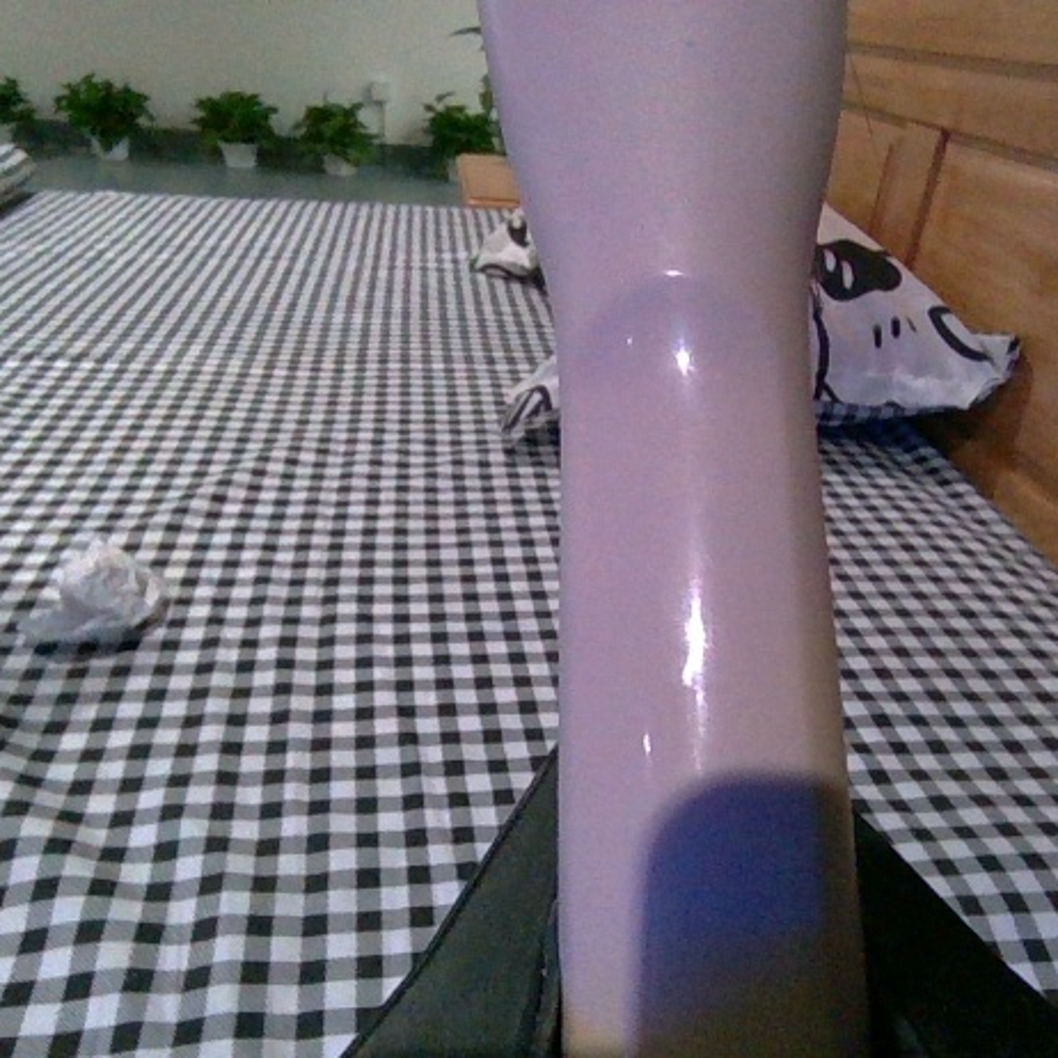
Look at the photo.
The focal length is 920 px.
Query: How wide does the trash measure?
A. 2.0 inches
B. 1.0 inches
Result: A. 2.0 inches
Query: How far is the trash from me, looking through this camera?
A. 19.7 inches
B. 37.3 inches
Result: A. 19.7 inches
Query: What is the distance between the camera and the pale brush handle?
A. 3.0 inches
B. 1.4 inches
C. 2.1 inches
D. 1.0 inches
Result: A. 3.0 inches
